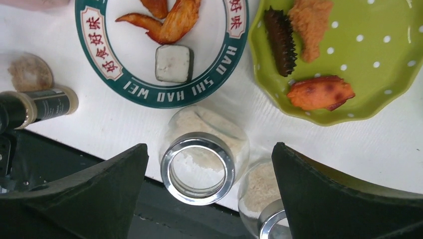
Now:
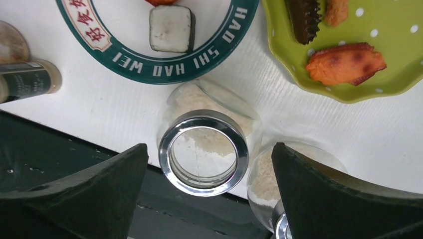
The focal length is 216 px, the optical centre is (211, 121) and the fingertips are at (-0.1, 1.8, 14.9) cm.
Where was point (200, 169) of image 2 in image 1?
[196, 182]
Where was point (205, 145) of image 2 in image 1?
[201, 161]
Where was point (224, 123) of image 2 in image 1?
[216, 144]
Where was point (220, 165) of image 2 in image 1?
[214, 179]
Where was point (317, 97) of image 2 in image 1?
[298, 120]
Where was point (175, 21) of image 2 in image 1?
[177, 57]
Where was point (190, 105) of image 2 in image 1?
[188, 127]
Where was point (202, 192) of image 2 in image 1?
[196, 201]
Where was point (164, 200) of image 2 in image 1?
[164, 212]
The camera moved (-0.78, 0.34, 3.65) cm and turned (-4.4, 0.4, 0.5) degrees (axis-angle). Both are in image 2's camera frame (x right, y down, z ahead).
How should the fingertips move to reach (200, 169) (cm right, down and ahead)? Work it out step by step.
In image 1: (196, 182)
Lens distortion: small
Without the rotation = (196, 182) rotated by (4.4, -0.4, -0.5) degrees = (195, 165)
Parallax in x = 195 - 200 = -5 px, too small to triangulate
Depth by eye ≈ 17.0 cm
Right of the camera = (x - centre x) × depth / focal length = (200 - 211) × 17.0 / 216 = -0.9 cm
Down from the camera = (y - centre y) × depth / focal length = (169 - 121) × 17.0 / 216 = 3.8 cm
From the fingertips = (right, down, depth) - fingertips = (-0.9, 3.8, 17.0) - (-0.1, 1.8, 14.9) = (-0.8, 2.0, 2.1) cm
Between the fingers? no
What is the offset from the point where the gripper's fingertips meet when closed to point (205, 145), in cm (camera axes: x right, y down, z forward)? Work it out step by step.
In image 1: (201, 161)
Lens distortion: small
Without the rotation = (201, 161) rotated by (4.4, -0.4, -0.5) degrees = (200, 144)
Parallax in x = 200 - 205 = -5 px, too small to triangulate
Depth by eye ≈ 16.5 cm
Right of the camera = (x - centre x) × depth / focal length = (205 - 211) × 16.5 / 216 = -0.5 cm
Down from the camera = (y - centre y) × depth / focal length = (145 - 121) × 16.5 / 216 = 1.8 cm
From the fingertips = (right, down, depth) - fingertips = (-0.5, 1.8, 16.5) - (-0.1, 1.8, 14.9) = (-0.4, 0.0, 1.6) cm
Between the fingers? maybe
